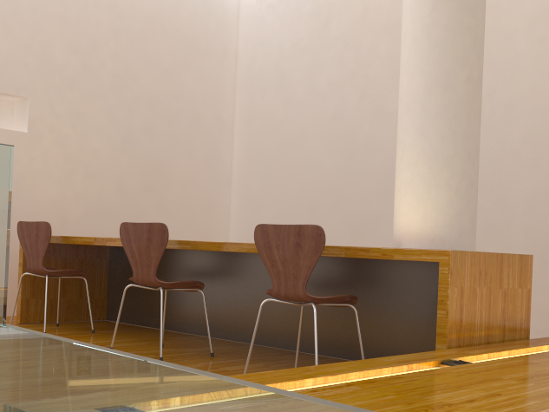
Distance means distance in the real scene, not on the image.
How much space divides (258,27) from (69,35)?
6.46 ft

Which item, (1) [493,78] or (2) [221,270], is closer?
(2) [221,270]

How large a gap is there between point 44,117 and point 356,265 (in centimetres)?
291

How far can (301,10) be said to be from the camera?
6.95 meters

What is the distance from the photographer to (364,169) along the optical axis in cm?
639

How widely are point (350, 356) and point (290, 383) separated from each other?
2188mm

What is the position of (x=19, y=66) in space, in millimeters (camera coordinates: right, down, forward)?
(-1899, -1042, 5650)

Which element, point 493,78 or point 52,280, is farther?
point 493,78

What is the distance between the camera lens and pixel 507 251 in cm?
555

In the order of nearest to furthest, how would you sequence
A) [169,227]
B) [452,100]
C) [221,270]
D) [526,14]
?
[452,100], [221,270], [526,14], [169,227]

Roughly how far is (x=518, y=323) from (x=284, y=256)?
3.61 ft

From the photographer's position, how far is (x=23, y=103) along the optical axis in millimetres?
5752

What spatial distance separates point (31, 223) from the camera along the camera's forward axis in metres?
4.67

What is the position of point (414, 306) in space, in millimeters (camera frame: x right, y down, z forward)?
(703, 511, 3944)

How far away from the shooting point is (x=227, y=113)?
289 inches

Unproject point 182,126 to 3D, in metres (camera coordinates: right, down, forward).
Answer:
(-0.83, -0.71, 6.89)

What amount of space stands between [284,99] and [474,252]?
4054mm

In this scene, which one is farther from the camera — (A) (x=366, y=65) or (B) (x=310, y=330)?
(A) (x=366, y=65)

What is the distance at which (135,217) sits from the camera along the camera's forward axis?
647 cm

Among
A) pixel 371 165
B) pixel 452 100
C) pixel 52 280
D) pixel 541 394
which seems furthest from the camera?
pixel 371 165

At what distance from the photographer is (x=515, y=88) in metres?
5.62

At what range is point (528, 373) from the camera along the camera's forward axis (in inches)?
96.1

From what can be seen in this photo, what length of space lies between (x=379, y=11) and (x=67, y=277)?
3364 mm
